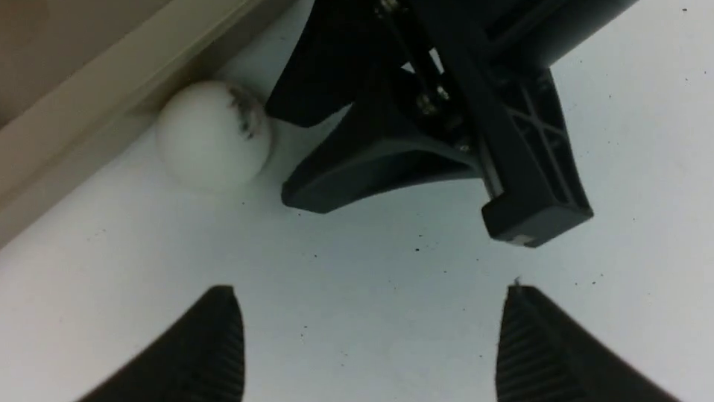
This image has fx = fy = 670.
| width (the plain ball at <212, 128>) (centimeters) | 4.3 |
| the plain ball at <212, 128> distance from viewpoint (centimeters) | 24.8 |
